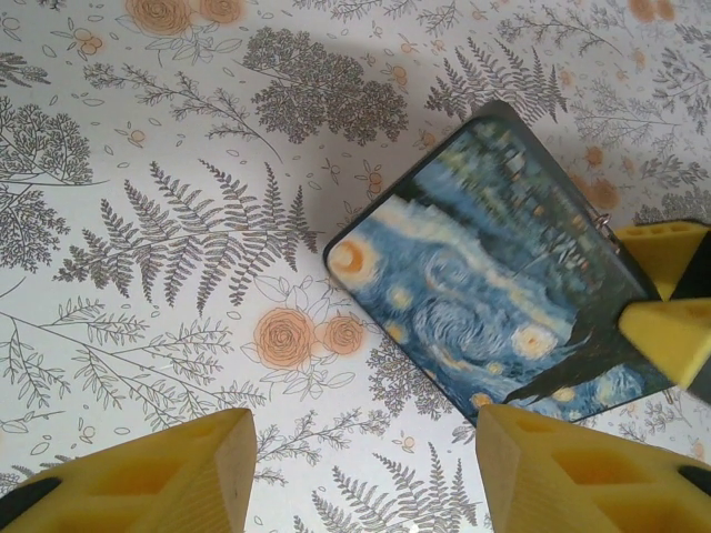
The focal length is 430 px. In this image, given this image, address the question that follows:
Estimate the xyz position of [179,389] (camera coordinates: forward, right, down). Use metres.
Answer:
(0.261, -0.109, 0.074)

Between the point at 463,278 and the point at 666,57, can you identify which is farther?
the point at 666,57

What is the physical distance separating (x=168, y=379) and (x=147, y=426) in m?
0.029

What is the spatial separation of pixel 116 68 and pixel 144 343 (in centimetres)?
17.8

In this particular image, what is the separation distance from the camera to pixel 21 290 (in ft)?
0.791

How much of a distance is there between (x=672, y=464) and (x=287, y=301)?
24.7cm

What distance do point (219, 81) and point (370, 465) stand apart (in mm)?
285

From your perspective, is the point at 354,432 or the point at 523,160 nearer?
the point at 523,160

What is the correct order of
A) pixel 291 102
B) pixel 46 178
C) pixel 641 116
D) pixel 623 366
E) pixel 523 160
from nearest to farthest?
pixel 523 160 → pixel 623 366 → pixel 46 178 → pixel 291 102 → pixel 641 116

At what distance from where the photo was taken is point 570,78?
1.383 ft

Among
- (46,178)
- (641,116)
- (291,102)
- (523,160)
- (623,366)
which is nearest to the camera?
(523,160)

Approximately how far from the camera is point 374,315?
251 millimetres

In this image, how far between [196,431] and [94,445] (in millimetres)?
213

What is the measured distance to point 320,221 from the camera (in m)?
0.309

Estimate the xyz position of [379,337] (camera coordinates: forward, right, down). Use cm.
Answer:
(31.1, 1.4, 5.0)

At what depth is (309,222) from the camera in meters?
0.306

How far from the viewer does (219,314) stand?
276 millimetres

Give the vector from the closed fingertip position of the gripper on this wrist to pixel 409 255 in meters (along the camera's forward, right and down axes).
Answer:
(0.139, 0.025, -0.040)

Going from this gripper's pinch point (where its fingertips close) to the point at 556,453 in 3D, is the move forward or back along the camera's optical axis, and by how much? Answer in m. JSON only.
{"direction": "back", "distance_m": 0.024}

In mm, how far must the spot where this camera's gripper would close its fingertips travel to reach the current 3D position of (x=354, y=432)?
216

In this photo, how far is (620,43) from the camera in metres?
0.456

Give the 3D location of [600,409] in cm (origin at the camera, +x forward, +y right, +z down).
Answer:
(24.4, 13.7, 8.1)

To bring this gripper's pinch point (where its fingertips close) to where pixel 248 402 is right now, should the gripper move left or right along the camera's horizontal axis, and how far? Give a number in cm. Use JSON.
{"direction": "left", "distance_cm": 7.2}

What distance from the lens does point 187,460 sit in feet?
0.228

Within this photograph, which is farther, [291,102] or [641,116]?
[641,116]

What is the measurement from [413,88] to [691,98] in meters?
0.359

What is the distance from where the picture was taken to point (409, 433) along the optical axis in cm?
30.8
